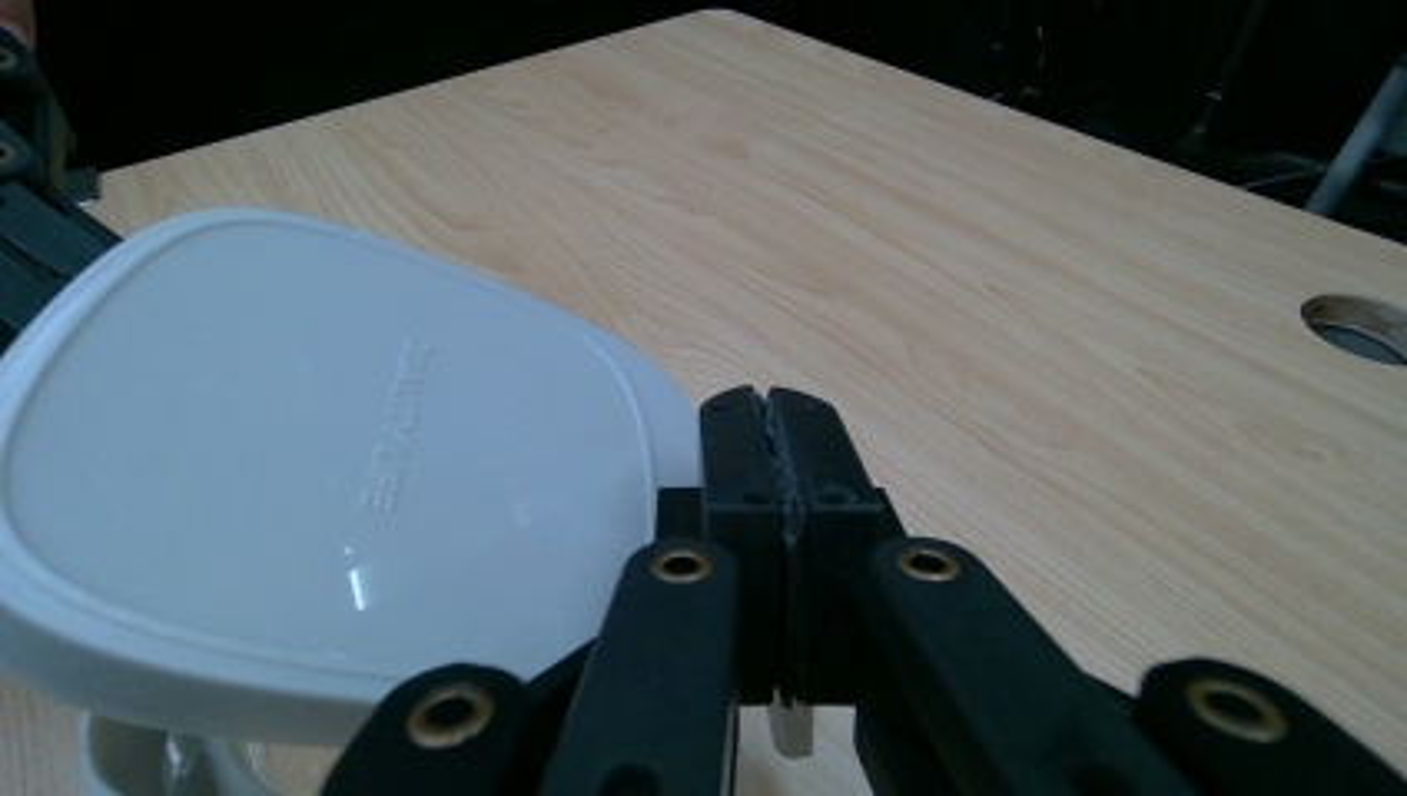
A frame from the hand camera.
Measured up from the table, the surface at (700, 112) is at 0 inches.
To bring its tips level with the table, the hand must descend 5 inches.
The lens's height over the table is 8 inches.
